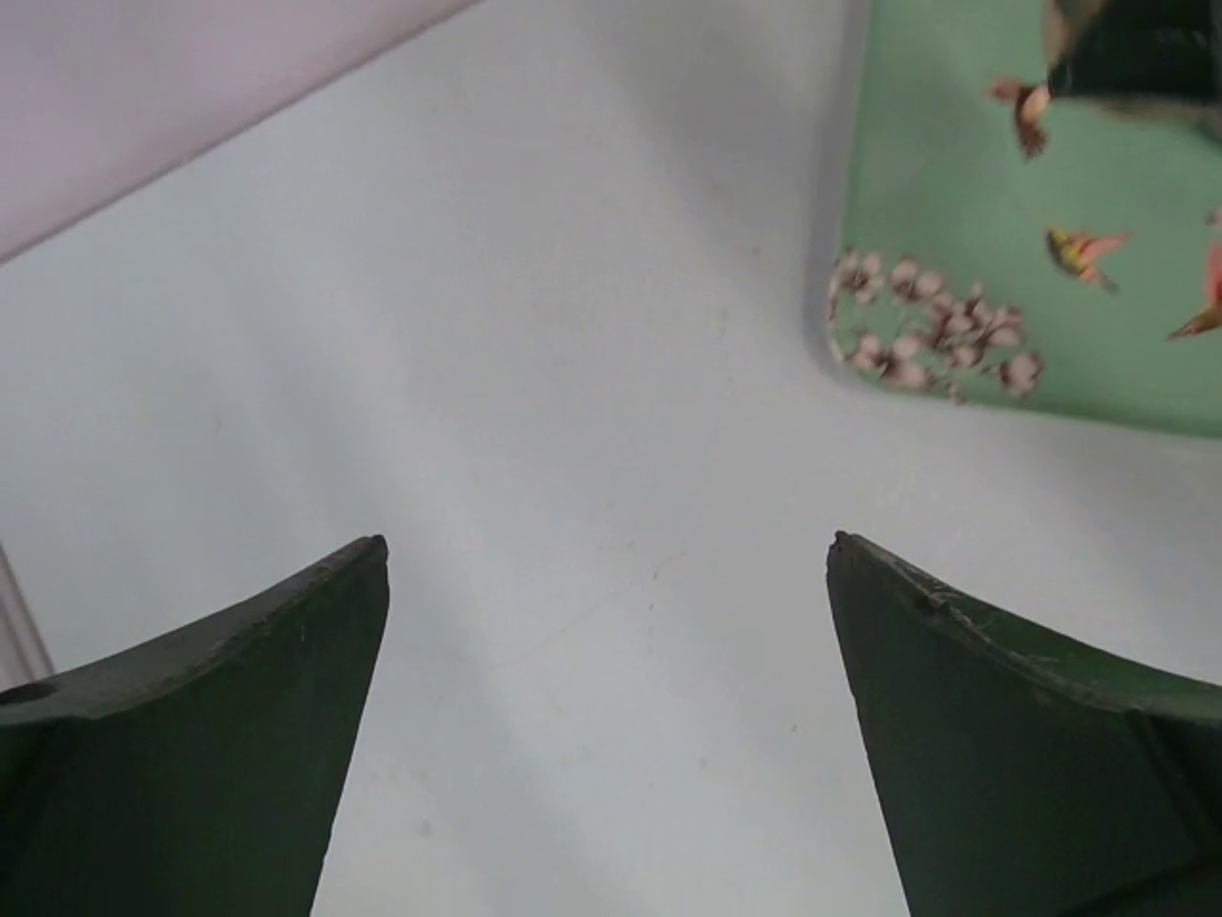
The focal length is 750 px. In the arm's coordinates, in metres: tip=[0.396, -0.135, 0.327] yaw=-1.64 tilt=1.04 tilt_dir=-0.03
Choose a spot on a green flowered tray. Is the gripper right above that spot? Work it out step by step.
Green flowered tray: pixel (1051, 281)
Where the gripper would land: (651, 570)
Offset right in the picture ≈ 0.250 m
Offset up in the picture ≈ 0.174 m
Picture right, in the arm's axes = (cos(yaw), sin(yaw)) = (cos(-1.64), sin(-1.64)) = (-0.069, -0.998)
Picture up, in the arm's axes = (-sin(yaw), cos(yaw)) = (0.998, -0.069)
Move = offset right · picture right + offset up · picture up = 0.250 · (-0.069, -0.998) + 0.174 · (0.998, -0.069) = (0.156, -0.262) m
New position = tip + move = (0.396, -0.135) + (0.156, -0.262) = (0.552, -0.397) m
Length of the move = √(0.156² + (-0.262)²) = 0.305 m
Lined up (within 0.02 m)? 0.305 ≥ 0.02, so no
